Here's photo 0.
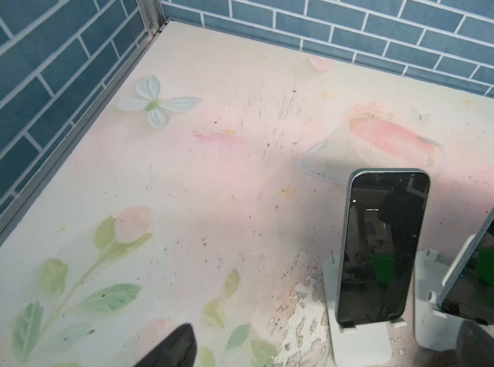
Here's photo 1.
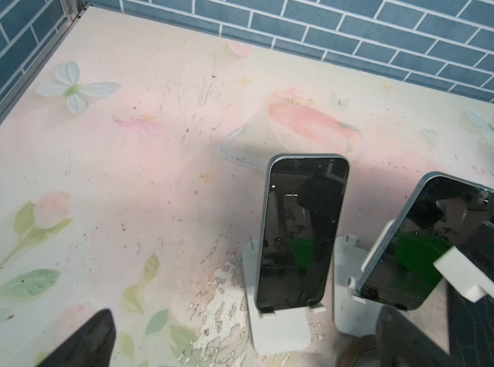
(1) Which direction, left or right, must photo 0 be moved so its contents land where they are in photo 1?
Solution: left
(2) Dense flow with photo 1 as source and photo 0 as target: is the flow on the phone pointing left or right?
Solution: right
